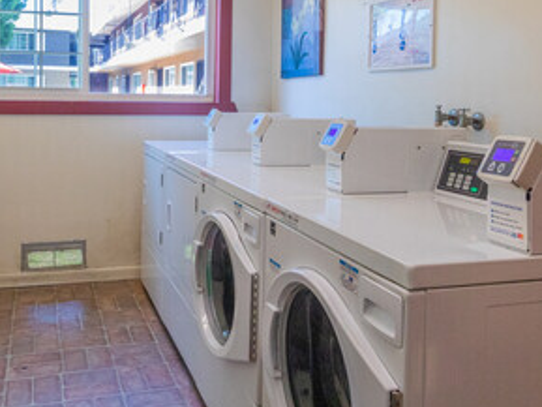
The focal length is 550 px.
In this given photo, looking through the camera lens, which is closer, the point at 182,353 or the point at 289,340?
the point at 289,340

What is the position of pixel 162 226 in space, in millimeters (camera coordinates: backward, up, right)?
(-2850, -109, -576)

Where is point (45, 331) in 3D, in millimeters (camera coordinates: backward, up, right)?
(-2791, -641, -1156)

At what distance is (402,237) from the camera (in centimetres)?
122

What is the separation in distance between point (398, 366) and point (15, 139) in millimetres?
2887

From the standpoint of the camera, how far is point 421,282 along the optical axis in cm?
103

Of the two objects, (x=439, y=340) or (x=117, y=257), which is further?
(x=117, y=257)

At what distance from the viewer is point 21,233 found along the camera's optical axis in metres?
3.32

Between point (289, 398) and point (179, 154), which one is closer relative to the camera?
point (289, 398)

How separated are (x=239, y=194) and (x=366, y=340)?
0.76 metres

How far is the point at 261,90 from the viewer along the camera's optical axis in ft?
12.5

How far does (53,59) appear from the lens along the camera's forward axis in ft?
10.9

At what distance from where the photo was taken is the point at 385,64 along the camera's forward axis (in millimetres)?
2538

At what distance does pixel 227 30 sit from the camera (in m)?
3.60

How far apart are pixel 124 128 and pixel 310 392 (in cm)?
240

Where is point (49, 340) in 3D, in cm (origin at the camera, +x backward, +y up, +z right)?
(-269, -66, -109)

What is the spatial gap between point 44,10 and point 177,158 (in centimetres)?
159

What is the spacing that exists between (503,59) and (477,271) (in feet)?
3.77

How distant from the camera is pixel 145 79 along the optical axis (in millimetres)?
3649

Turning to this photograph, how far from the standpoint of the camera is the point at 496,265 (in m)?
1.10

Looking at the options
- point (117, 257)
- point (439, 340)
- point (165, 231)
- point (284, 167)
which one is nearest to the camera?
point (439, 340)

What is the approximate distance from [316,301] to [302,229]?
0.19 m

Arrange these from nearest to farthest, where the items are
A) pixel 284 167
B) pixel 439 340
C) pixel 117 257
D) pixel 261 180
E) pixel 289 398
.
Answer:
pixel 439 340 < pixel 289 398 < pixel 261 180 < pixel 284 167 < pixel 117 257
